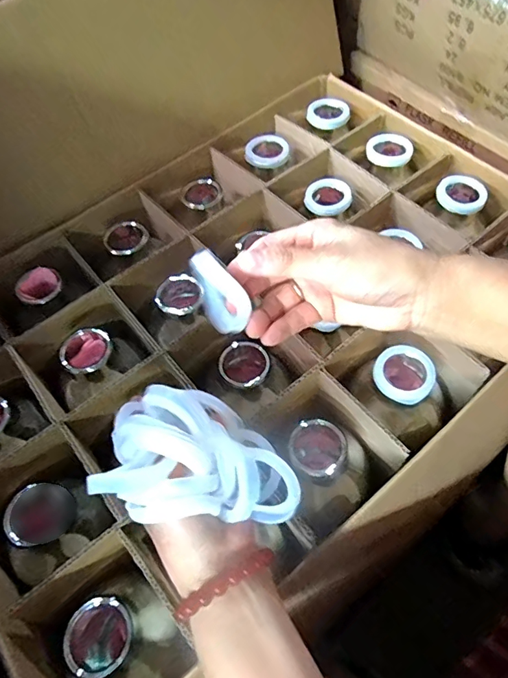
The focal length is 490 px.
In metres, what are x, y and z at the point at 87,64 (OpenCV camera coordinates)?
(-0.187, -0.308, 0.545)

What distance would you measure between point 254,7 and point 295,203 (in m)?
0.26

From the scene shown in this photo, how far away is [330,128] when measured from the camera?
2.236ft

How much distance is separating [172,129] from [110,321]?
0.867 feet

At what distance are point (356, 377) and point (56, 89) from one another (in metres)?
0.46

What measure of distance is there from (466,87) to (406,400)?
47.0cm

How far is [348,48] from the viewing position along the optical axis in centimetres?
80.1

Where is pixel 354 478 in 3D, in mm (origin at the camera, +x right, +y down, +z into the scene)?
(95, 133, 464)

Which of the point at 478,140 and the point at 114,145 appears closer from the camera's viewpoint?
the point at 114,145

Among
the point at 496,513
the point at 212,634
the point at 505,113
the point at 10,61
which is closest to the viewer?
the point at 212,634

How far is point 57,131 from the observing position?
1.840ft

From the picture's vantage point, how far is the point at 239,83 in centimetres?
65.4

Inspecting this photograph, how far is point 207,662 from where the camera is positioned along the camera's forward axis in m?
0.28

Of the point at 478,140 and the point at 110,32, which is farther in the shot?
the point at 478,140

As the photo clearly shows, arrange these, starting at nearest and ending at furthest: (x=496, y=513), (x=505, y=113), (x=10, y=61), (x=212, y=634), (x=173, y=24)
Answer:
(x=212, y=634)
(x=10, y=61)
(x=173, y=24)
(x=505, y=113)
(x=496, y=513)

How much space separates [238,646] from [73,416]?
0.843ft

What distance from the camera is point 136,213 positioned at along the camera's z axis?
0.64 metres

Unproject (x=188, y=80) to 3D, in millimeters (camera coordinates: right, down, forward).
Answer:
(-83, -327, 617)

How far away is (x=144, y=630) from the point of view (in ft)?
1.25

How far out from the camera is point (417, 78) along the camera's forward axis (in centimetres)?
73.3

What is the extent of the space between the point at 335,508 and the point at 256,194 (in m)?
0.38

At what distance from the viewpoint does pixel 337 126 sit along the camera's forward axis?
0.68 m
